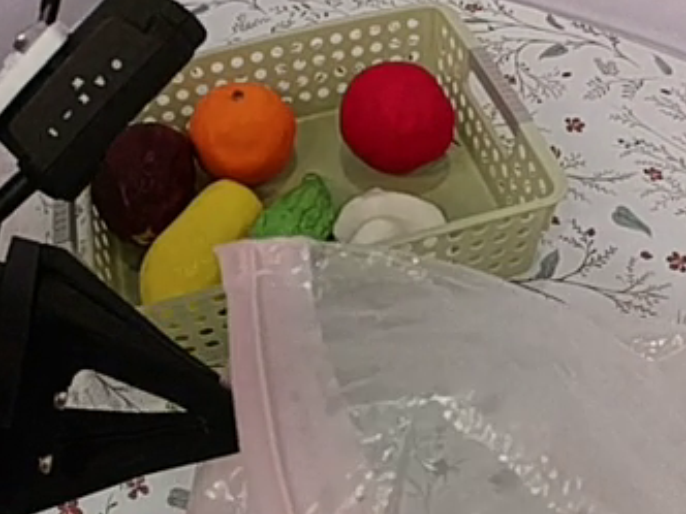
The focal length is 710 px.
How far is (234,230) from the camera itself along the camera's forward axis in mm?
424

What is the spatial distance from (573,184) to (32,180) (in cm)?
42.1

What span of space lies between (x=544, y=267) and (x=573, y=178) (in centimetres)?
8.6

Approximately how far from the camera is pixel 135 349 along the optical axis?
0.579 ft

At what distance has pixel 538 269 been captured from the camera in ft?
1.483

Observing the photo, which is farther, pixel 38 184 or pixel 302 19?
pixel 302 19

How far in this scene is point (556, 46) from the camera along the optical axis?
0.591m

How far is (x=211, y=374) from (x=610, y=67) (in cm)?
50.2

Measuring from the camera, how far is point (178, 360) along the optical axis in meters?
0.188

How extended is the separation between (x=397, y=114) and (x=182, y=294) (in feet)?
0.604

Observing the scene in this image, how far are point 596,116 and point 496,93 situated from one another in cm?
14.3

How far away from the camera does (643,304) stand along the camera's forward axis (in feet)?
1.414

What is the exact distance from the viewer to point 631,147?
0.513 m

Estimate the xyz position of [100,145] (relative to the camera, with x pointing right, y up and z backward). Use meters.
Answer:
(-0.055, 0.026, -0.152)

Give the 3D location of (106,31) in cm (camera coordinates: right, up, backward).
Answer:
(-5.1, 4.9, -14.2)

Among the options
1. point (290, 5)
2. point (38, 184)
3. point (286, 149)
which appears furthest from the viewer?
point (290, 5)

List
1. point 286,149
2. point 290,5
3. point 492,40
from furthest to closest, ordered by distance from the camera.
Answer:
point 290,5
point 492,40
point 286,149

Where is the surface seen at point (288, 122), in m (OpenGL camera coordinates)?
(-0.037, 0.093, -0.480)

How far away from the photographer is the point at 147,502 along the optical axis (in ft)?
1.244

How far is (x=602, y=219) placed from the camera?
0.474 m

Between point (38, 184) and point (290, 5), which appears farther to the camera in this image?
point (290, 5)

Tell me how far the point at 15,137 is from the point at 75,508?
30.7 cm
